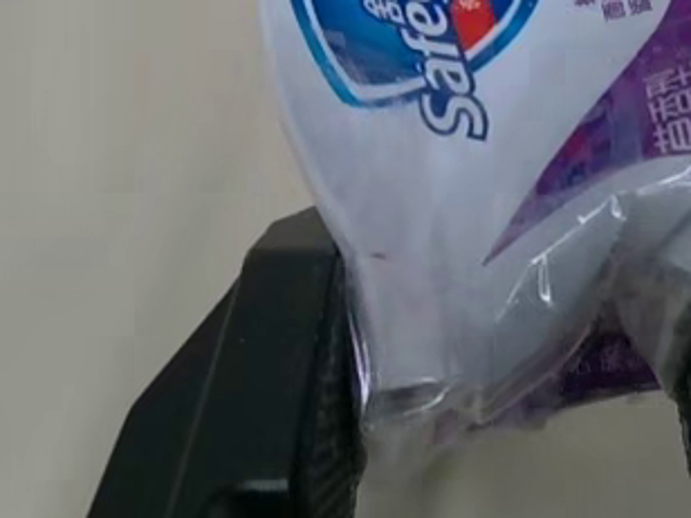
Pixel [371, 290] sits 8cm from the camera.
From the lens, pixel [364, 97] is about 8cm away.
From where the picture was taken, pixel [234, 292] is about 7cm away.
The estimated depth of pixel [548, 146] from the camera is 8cm.
